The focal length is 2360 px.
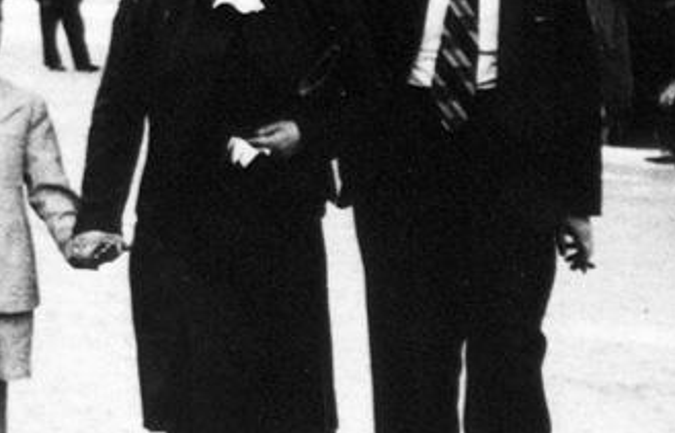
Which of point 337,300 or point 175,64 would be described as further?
point 337,300

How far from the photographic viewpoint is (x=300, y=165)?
17.8 feet

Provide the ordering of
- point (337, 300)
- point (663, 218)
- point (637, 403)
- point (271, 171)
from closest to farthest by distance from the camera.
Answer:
point (271, 171) < point (637, 403) < point (337, 300) < point (663, 218)

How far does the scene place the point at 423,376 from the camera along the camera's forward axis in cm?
585

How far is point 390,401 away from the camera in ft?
19.3

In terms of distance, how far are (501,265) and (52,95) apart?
17142 mm

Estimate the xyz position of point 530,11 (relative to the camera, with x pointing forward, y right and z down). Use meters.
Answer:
(5.62, 0.46, -0.49)

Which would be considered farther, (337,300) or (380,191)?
(337,300)

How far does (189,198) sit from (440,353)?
0.83 metres

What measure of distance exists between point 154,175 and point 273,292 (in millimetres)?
386

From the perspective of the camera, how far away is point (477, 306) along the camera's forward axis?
225 inches

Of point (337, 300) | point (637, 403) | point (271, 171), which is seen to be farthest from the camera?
point (337, 300)

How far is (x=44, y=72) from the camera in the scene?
25729 mm

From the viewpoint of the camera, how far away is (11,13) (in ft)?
148

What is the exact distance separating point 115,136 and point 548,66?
1040 millimetres

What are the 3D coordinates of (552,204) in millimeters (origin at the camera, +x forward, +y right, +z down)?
(5638, 511, -29)

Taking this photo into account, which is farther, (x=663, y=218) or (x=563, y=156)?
(x=663, y=218)

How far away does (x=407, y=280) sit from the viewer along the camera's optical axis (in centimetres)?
578

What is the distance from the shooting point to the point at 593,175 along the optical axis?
223 inches

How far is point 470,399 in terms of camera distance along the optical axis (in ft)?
18.9

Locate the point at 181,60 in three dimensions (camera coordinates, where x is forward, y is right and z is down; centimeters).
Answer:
(539, -36, -36)

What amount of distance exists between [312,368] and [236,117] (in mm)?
613

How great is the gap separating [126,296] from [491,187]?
16.6 feet
